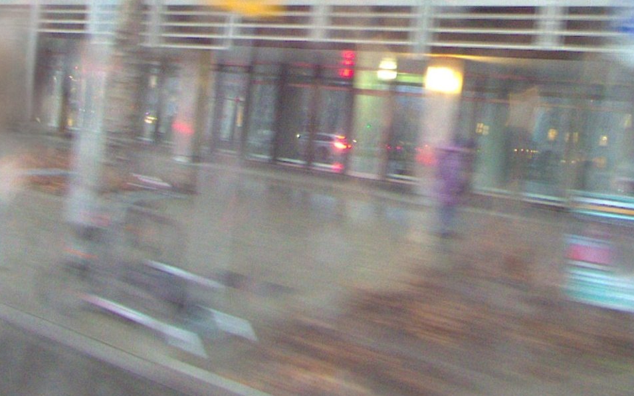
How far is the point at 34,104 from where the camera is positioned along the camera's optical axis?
881 inches

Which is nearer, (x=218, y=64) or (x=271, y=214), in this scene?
(x=271, y=214)

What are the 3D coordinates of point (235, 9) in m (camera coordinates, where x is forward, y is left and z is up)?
(4.44, 0.55, 1.24)

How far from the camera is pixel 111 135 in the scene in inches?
473

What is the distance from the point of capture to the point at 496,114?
17.3 m

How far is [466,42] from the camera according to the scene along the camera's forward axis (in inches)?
541

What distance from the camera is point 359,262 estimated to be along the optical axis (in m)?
8.06

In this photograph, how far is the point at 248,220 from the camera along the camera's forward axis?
10.2 m

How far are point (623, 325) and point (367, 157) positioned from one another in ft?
45.8

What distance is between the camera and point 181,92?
60.5 feet

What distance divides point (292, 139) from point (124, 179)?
11.8 metres

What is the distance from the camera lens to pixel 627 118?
15.5m

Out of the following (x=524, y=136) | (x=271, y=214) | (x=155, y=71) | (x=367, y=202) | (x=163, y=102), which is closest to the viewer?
(x=155, y=71)

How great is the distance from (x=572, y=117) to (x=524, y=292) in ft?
44.0

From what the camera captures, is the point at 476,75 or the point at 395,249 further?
the point at 476,75

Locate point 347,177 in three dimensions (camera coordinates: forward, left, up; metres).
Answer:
(18.55, -0.88, 0.57)

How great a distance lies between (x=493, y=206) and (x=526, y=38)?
4.02 metres

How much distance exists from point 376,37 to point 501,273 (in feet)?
27.4

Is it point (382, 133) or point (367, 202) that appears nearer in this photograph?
point (367, 202)

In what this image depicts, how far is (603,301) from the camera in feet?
17.8

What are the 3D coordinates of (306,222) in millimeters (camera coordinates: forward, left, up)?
(10558, 163, -372)

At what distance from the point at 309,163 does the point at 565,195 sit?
290 inches

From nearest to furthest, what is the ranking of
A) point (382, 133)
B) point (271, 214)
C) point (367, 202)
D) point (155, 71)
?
1. point (155, 71)
2. point (271, 214)
3. point (367, 202)
4. point (382, 133)
